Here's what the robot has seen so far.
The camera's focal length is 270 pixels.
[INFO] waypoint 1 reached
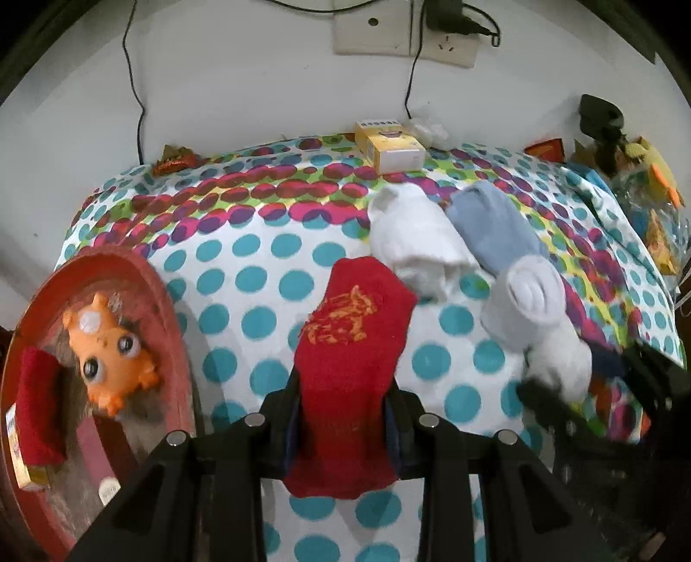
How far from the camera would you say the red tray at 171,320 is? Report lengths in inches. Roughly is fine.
around 5 inches
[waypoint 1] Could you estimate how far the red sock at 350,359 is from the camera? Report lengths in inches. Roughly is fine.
around 4 inches
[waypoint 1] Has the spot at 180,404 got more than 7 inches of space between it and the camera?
no
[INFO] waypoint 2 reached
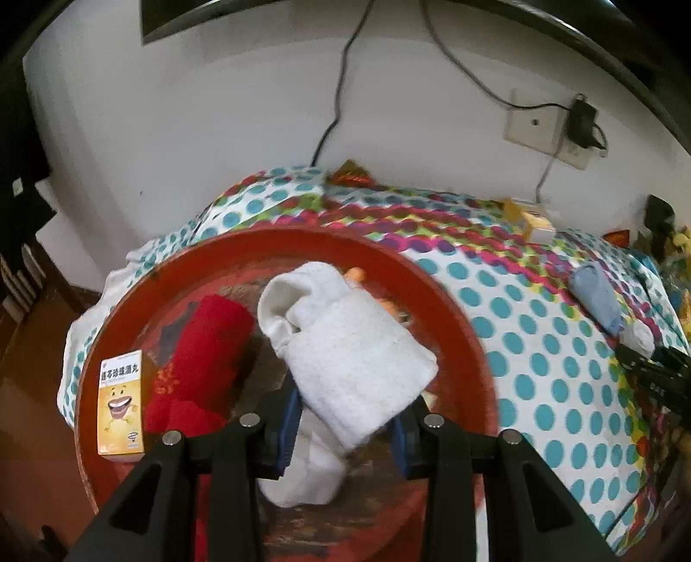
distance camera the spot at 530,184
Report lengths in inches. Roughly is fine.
around 13 inches
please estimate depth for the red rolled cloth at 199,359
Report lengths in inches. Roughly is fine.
around 6 inches
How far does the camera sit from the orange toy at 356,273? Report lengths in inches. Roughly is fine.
around 8 inches
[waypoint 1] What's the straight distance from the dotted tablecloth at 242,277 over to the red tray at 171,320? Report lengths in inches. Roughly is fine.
around 3 inches
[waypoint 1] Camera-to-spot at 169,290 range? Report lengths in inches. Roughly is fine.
around 7 inches
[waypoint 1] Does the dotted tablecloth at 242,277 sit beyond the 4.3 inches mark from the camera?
yes
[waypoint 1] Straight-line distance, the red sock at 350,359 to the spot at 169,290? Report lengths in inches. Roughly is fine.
around 7 inches
